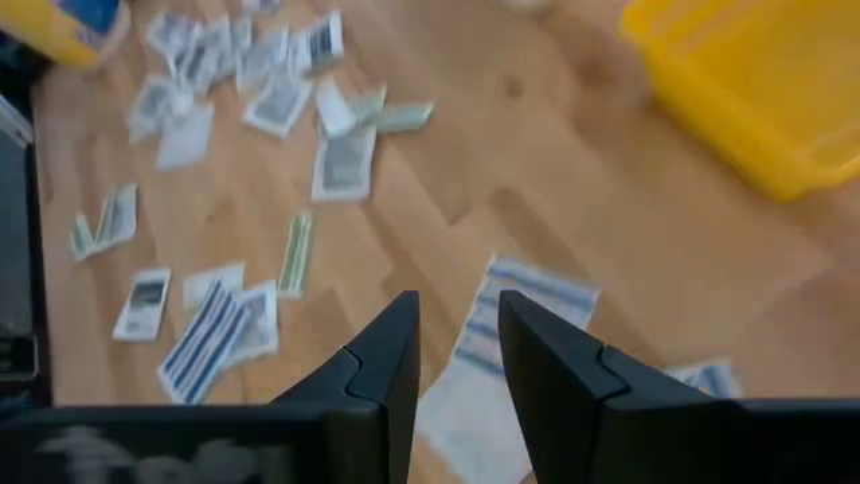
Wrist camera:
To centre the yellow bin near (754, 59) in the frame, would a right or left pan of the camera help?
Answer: right
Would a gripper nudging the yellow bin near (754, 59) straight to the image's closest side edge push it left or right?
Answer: right
